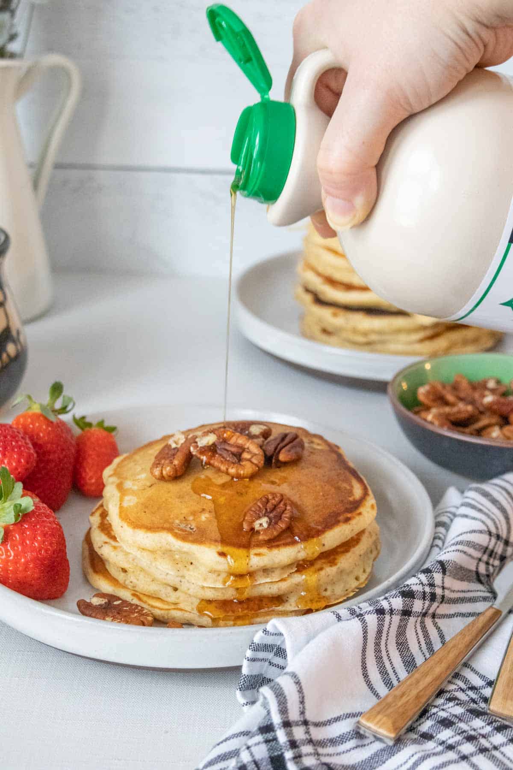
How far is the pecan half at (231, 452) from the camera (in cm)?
94.6
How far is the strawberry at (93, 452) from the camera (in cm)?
99.6
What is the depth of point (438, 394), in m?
1.03
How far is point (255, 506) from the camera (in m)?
0.92
